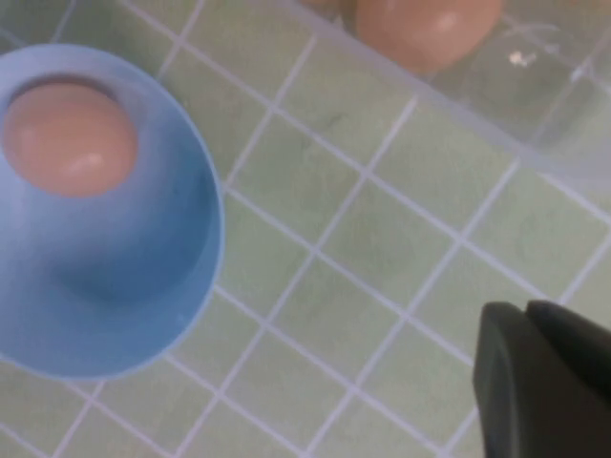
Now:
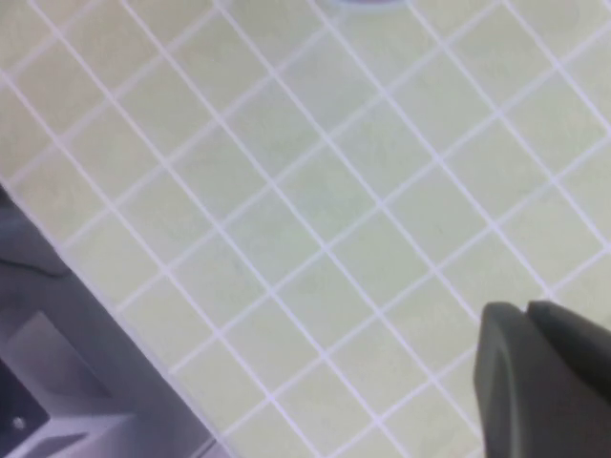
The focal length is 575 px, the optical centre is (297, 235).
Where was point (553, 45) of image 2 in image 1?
[392, 291]
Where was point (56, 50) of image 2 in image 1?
out of view
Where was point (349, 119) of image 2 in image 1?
[194, 421]
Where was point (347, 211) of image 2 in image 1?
out of view
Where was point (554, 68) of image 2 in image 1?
[401, 316]
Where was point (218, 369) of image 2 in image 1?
out of view
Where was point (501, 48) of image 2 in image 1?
[334, 307]
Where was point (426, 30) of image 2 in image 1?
[245, 306]
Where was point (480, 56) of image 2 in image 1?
[314, 322]
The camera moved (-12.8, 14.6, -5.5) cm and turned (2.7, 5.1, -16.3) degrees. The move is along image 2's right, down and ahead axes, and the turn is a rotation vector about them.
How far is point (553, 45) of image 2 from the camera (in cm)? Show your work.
In image 1: (392, 291)
Lens distortion: small
Without the rotation = (392, 291) rotated by (-2.7, -5.1, 16.3) degrees = (318, 335)
Disparity in y = 335 − 45 = 290 px
Pixels from centre = 335 − 235 = 100 px
Depth = (focal length × move down − pixels from centre × move ahead) ÷ disparity = (575 × 14.6 − 100 × (-5.5)) ÷ 290 = (8395 − (-550)) ÷ 290 = 8945 ÷ 290 = 30.8 cm
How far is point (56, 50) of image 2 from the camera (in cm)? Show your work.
In image 1: out of view, so can't triangulate
Depth ≈ 33.5 cm
